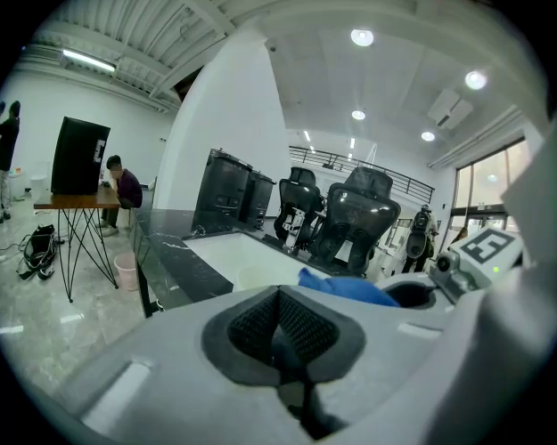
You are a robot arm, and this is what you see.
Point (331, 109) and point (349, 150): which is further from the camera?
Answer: point (349, 150)
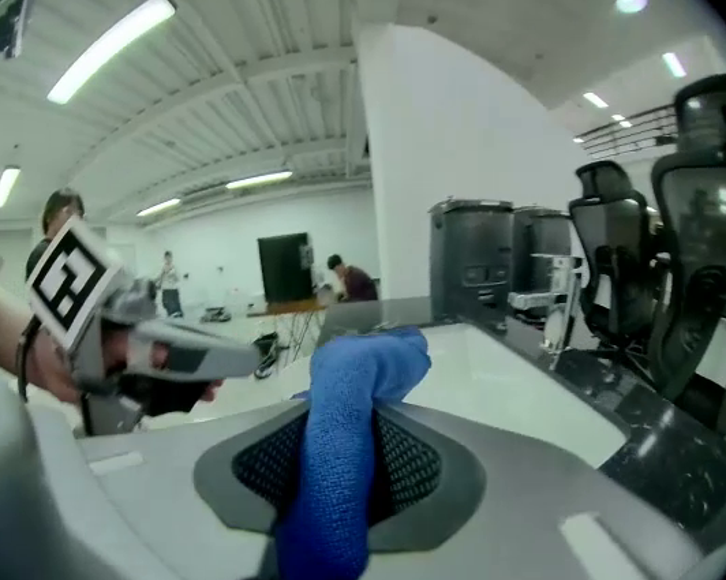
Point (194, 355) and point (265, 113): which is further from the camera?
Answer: point (265, 113)
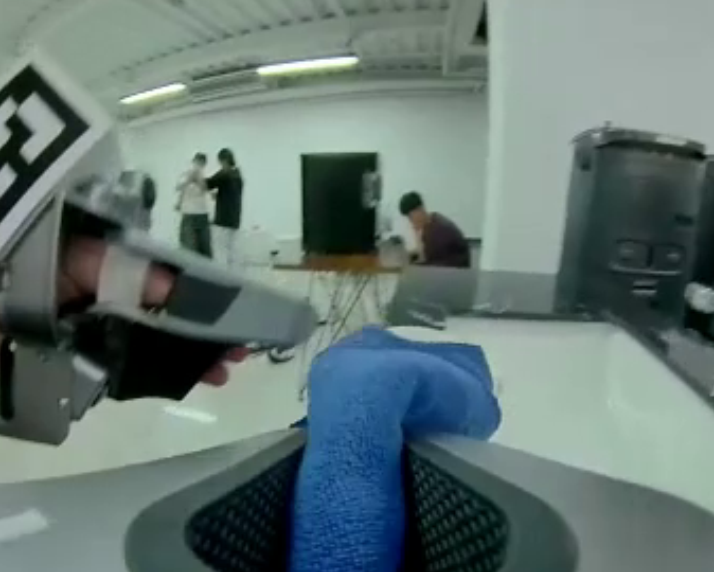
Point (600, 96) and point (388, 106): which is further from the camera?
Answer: point (388, 106)
